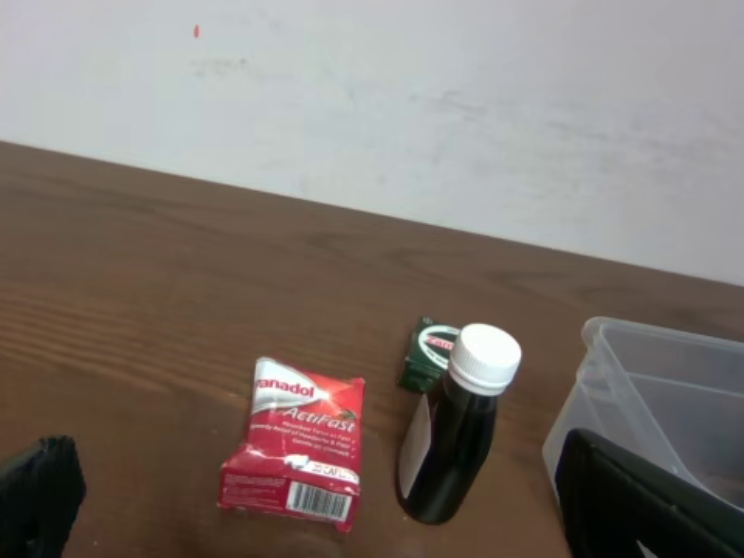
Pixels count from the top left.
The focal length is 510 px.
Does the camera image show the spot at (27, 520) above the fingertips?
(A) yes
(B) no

B

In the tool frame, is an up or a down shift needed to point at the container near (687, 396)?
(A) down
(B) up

A

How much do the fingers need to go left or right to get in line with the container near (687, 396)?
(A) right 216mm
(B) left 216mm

A

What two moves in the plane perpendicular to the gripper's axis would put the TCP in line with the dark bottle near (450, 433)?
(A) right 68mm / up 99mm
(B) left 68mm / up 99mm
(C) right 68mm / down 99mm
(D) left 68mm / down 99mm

C

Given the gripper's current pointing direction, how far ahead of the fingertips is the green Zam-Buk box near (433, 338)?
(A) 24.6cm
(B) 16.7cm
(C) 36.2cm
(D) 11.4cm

A

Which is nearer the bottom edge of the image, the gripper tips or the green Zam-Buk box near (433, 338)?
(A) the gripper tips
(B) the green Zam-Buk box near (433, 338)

A

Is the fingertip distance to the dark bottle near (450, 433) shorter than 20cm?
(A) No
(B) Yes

B

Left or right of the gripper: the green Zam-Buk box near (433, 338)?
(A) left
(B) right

B

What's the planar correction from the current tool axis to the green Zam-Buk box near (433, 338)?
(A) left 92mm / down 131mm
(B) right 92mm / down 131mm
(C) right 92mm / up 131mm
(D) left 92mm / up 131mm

B

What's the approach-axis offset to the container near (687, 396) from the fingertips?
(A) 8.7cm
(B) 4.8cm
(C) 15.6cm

C

